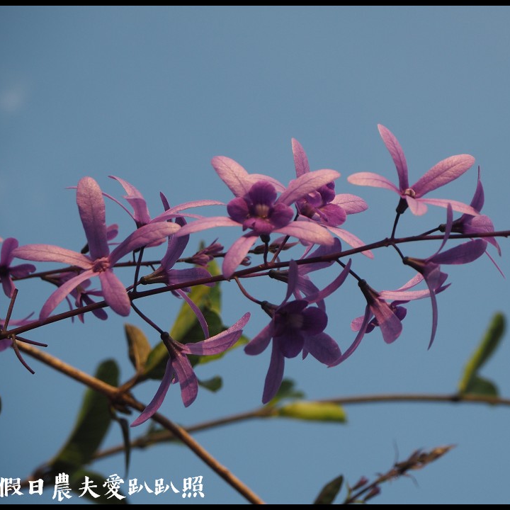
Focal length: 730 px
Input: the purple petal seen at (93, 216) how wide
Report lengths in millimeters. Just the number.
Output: 5
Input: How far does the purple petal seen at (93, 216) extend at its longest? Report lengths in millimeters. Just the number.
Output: 17
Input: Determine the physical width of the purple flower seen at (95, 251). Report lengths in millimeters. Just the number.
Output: 31
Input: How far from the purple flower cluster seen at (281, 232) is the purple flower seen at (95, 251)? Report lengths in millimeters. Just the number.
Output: 39
